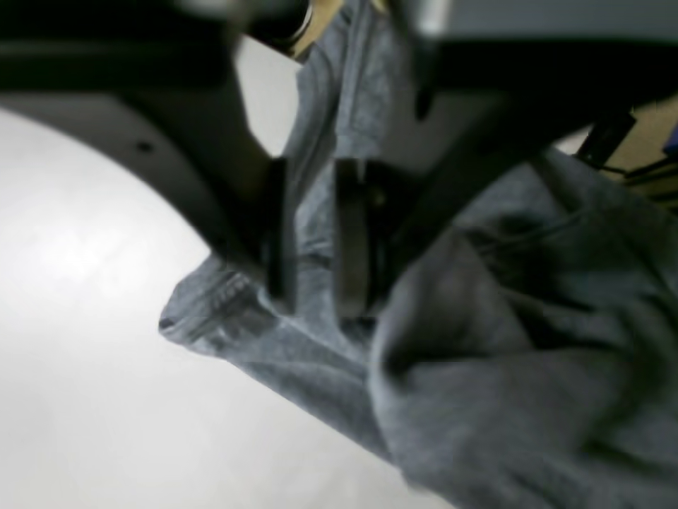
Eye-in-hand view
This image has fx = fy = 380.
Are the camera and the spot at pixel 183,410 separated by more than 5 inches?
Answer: Yes
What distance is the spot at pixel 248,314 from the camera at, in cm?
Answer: Around 22.2 centimeters
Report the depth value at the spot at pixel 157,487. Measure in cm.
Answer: Around 26.3 centimeters
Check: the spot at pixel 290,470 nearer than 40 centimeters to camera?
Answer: Yes
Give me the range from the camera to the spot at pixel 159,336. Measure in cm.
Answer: Around 26.0 centimeters
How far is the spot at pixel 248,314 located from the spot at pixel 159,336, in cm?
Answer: Around 8.4 centimeters
